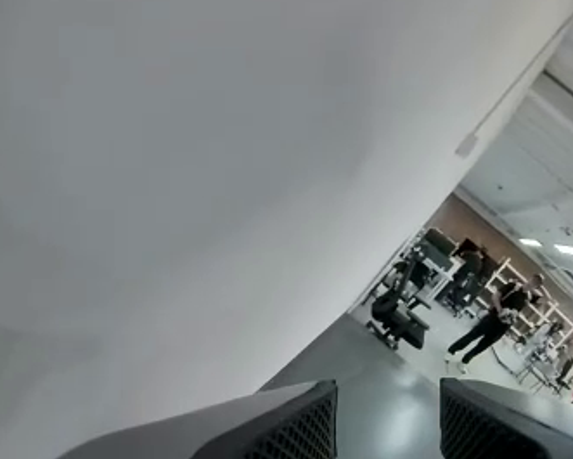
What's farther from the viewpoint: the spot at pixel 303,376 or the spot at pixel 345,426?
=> The spot at pixel 303,376
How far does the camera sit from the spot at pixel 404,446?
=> Around 1.03 m
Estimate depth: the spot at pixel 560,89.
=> Around 1.18 m
